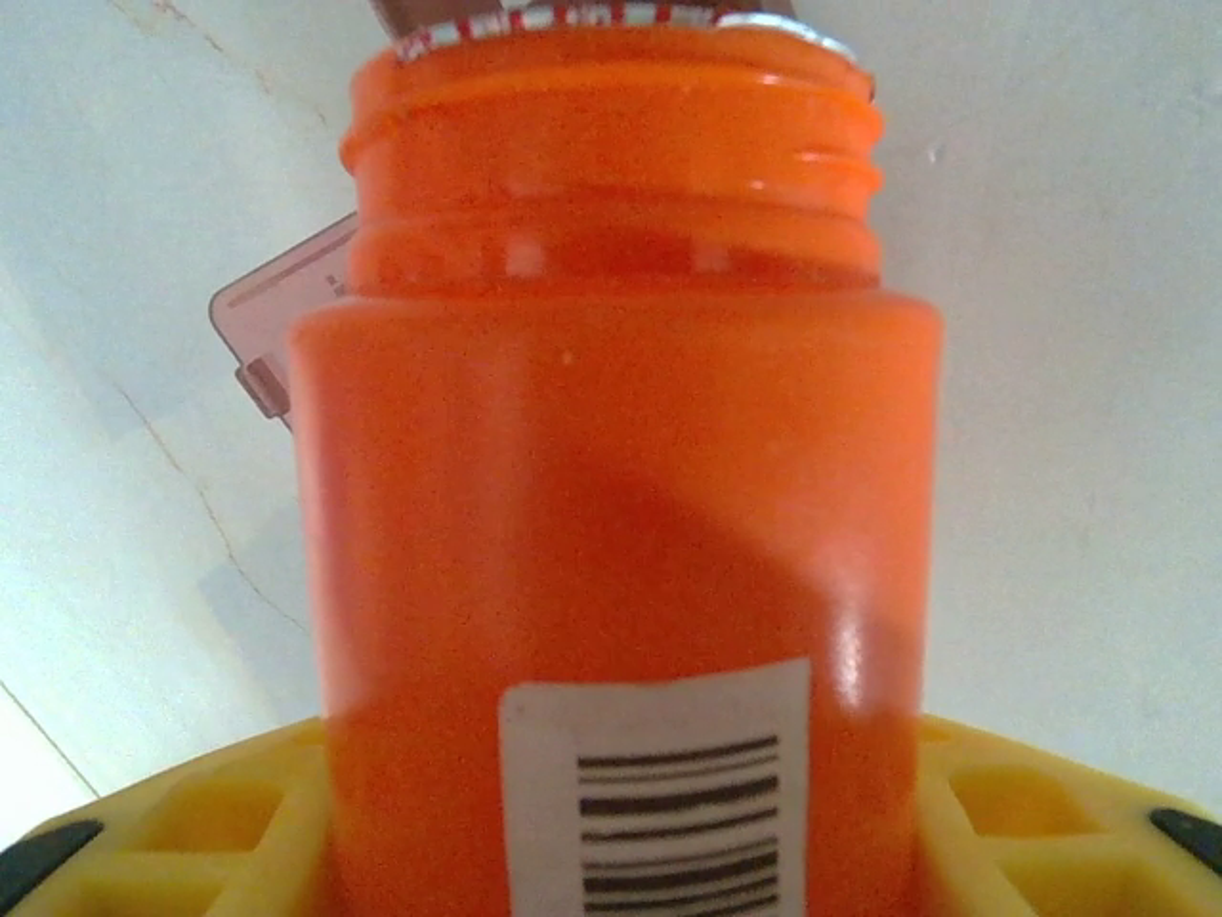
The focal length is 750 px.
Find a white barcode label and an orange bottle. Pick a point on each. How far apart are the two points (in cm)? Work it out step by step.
White barcode label: at (655, 797), depth ≈ 5.5 cm
Orange bottle: at (613, 402), depth ≈ 5.1 cm
Offset in the image plane ≈ 2.9 cm
Depth offset = 5.5 - 5.1 = 0.4 cm
Total distance = √(offset in the image plane² + depth offset²) = √(2.9² + 0.4²) = 2.9 cm
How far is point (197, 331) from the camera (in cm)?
16.8
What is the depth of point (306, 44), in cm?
11.5
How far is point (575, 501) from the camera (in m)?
0.052
